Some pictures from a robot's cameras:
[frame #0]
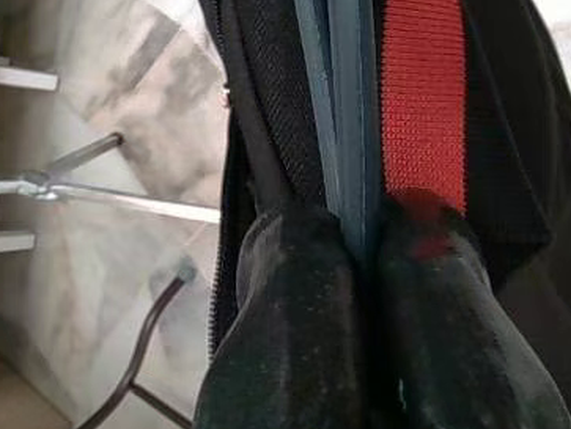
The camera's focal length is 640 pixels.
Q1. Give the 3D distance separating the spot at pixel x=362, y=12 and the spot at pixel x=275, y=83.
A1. Roughly 2.5 cm.

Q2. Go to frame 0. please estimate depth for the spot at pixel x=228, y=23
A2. 11.8 cm from the camera.

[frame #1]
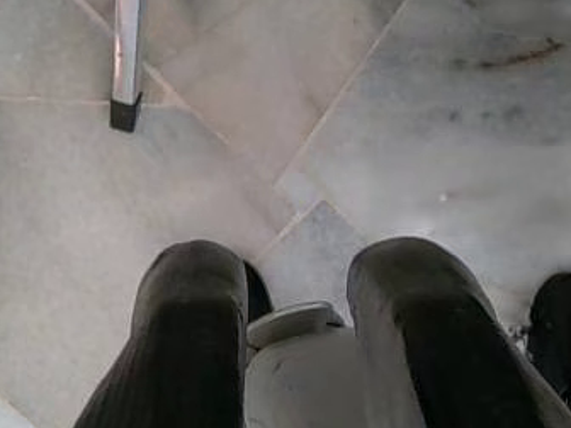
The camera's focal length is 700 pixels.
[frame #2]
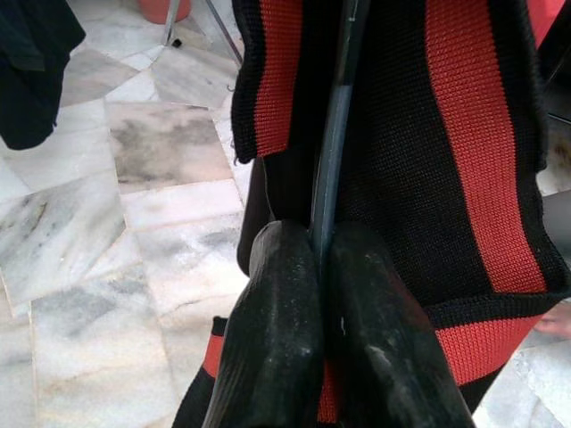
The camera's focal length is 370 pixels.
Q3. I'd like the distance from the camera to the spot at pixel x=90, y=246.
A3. Roughly 92.7 cm from the viewpoint.

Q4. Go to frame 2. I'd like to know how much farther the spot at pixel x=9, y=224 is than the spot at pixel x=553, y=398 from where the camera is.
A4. The spot at pixel x=9, y=224 sits 17.6 cm further back.

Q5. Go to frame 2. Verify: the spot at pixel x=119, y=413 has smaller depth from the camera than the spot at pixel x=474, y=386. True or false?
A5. False.

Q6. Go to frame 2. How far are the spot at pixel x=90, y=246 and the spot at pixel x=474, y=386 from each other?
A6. That's roughly 100.6 cm.

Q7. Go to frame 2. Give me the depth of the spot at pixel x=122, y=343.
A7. Maybe 81.4 cm.

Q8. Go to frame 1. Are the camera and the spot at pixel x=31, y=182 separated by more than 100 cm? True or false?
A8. False.

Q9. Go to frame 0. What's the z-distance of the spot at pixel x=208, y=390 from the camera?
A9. Close to 6.3 cm.

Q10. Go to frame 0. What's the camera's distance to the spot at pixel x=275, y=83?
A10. 10.9 cm or so.

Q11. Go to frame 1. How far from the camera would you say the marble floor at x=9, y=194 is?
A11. Estimated at 61.6 cm.

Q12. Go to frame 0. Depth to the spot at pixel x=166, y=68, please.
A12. 124.7 cm or so.

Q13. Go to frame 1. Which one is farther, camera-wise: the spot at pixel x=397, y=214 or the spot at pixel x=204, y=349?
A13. Farther: the spot at pixel x=397, y=214

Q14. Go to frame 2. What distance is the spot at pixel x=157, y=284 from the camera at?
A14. It's about 88.6 cm away.

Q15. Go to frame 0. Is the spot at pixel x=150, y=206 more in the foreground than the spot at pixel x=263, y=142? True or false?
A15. False.

